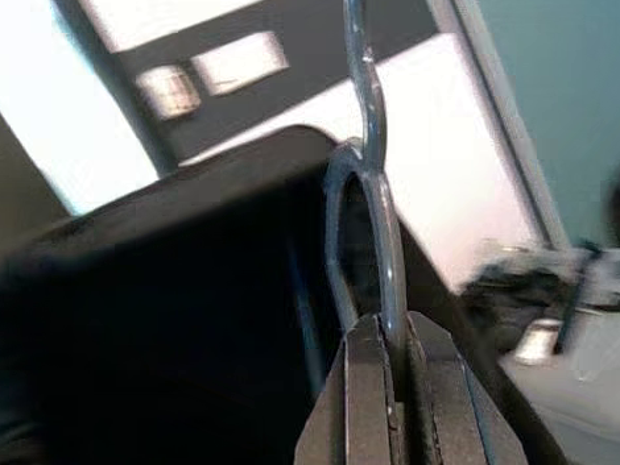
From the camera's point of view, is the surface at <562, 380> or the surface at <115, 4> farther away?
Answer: The surface at <115, 4>.
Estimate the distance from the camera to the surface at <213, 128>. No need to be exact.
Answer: 103 cm.
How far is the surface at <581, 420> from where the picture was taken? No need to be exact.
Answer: 80 cm.
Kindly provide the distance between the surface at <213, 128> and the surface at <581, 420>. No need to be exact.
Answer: 81 cm.
